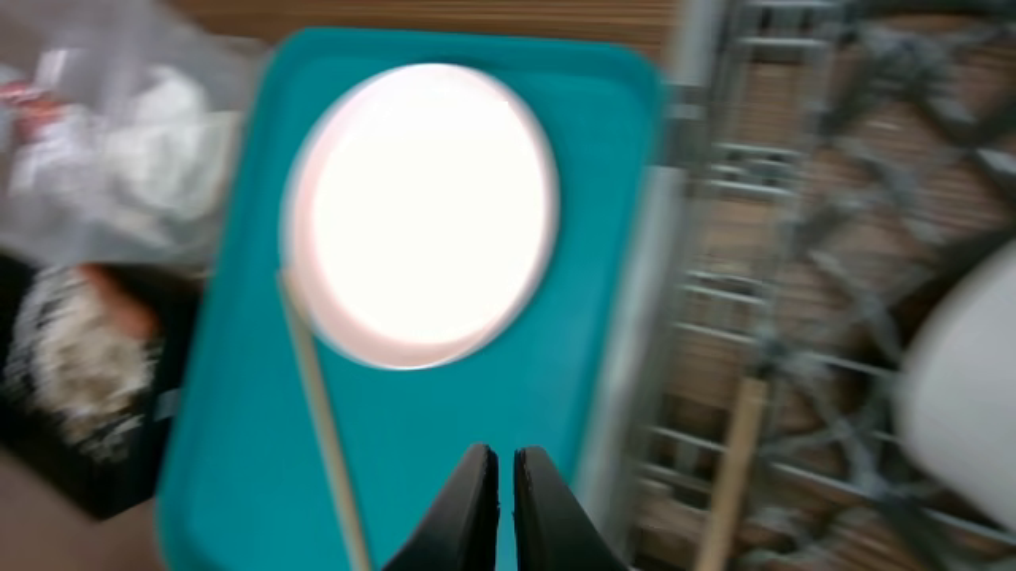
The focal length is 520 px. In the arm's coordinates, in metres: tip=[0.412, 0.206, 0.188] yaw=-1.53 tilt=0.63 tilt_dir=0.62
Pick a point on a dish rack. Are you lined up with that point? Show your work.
Dish rack: at (845, 118)
Where the gripper would land if lowered vertically: (601, 403)
Gap right in the image: about 0.097 m
Gap up in the image: about 0.123 m
Image right, in the arm's axes = (cos(yaw), sin(yaw)) = (cos(-1.53), sin(-1.53)) = (0.041, -0.999)
Image up, in the arm's axes = (-sin(yaw), cos(yaw)) = (0.999, 0.041)
Move = gap right * image right + gap up * image up = 0.097 * (0.041, -0.999) + 0.123 * (0.999, 0.041) = (0.127, -0.092) m
Target = tip + move = (0.412, 0.206) + (0.127, -0.092) = (0.539, 0.114) m
Length of the move = sqrt(0.127^2 + (-0.092)^2) = 0.157 m
Lined up (within 0.02 m)? 0.157 >= 0.02, so no
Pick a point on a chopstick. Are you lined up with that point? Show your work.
Chopstick: at (297, 319)
Where the gripper would land if lowered vertically: (601, 403)
Gap right in the image: about -0.233 m
Gap up in the image: about 0.031 m
Image right, in the arm's axes = (cos(yaw), sin(yaw)) = (cos(-1.53), sin(-1.53)) = (0.041, -0.999)
Image up, in the arm's axes = (-sin(yaw), cos(yaw)) = (0.999, 0.041)
Move = gap right * image right + gap up * image up = -0.233 * (0.041, -0.999) + 0.031 * (0.999, 0.041) = (0.021, 0.234) m
Target = tip + move = (0.412, 0.206) + (0.021, 0.234) = (0.433, 0.440) m
Length of the move = sqrt(0.021^2 + 0.234^2) = 0.235 m
Lined up (within 0.02 m)? 0.235 >= 0.02, so no
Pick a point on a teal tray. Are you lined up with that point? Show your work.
Teal tray: at (245, 506)
Where the gripper would land if lowered vertically: (601, 403)
Gap right in the image: about -0.281 m
Gap up in the image: about -0.106 m
Image right, in the arm's axes = (cos(yaw), sin(yaw)) = (cos(-1.53), sin(-1.53)) = (0.041, -0.999)
Image up, in the arm's axes = (-sin(yaw), cos(yaw)) = (0.999, 0.041)
Move = gap right * image right + gap up * image up = -0.281 * (0.041, -0.999) + (-0.106) * (0.999, 0.041) = (-0.117, 0.276) m
Target = tip + move = (0.412, 0.206) + (-0.117, 0.276) = (0.295, 0.482) m
Length of the move = sqrt((-0.117)^2 + 0.276^2) = 0.300 m
Lined up (within 0.02 m)? 0.300 >= 0.02, so no
